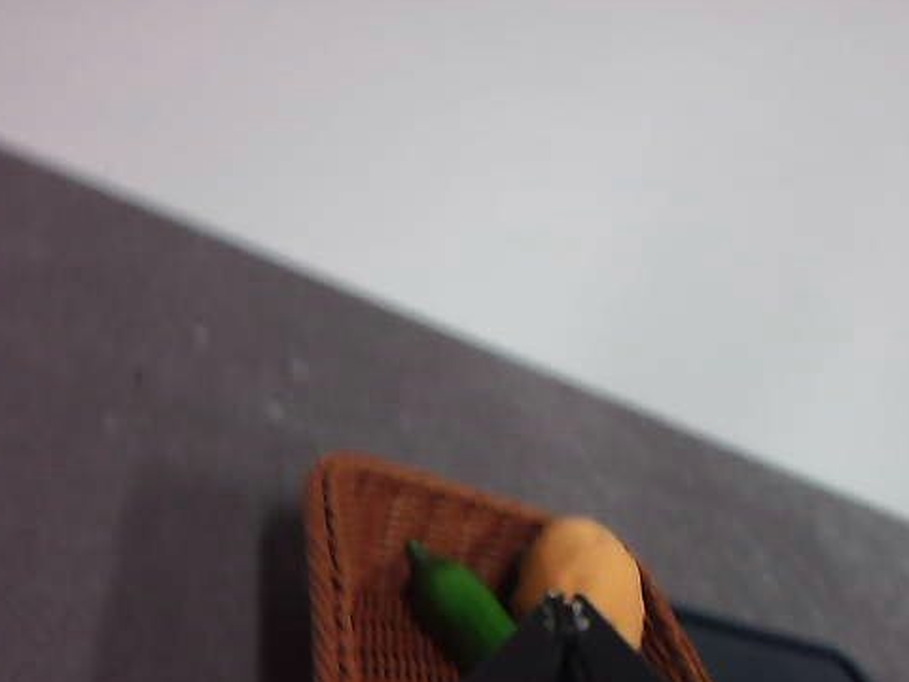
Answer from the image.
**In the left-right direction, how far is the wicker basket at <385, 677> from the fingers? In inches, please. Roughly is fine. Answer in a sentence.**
To line the gripper up with the wicker basket at <385, 677>, it needs to move 3 inches to the left.

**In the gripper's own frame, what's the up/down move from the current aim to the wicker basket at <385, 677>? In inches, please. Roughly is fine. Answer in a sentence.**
In the tool frame, the up-or-down offset from the tool line to the wicker basket at <385, 677> is 6 inches down.

